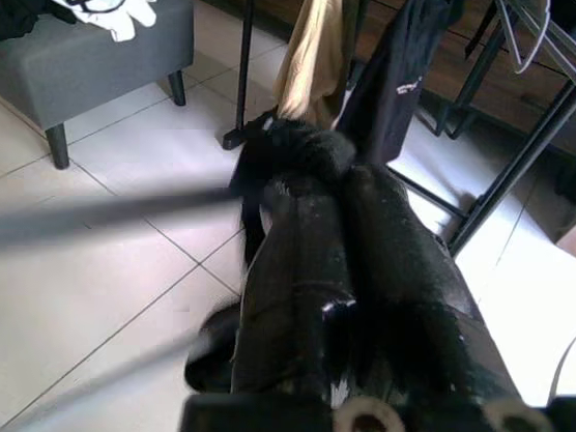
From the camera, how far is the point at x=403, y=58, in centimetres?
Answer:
73.0 centimetres
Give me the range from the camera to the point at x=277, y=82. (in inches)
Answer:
31.4 inches
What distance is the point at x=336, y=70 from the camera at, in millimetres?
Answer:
833 millimetres
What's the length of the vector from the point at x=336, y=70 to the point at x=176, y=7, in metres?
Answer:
0.498 metres
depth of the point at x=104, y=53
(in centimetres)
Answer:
93.2 centimetres
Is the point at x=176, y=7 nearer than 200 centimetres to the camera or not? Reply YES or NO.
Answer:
YES
